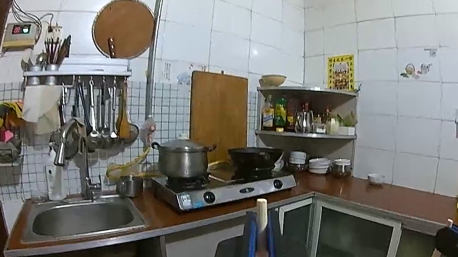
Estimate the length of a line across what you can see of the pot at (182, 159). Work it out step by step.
Physical span ≈ 17.9 cm
Edge pixels: (182, 178), (183, 139)
Span in the image = √((183 - 182)² + (178 - 139)²) = 39 px
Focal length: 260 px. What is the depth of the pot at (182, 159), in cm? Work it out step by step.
Distance = focal length × physical span / span in the image = 260 × 17.9 / 39 = 119.3 cm
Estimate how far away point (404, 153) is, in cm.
154.9
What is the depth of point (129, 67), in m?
1.172
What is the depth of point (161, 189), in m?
1.116
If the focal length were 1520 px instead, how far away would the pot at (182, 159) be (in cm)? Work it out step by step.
Distance = focal length × physical span / span in the image = 1520 × 17.9 / 39 = 697.6 cm
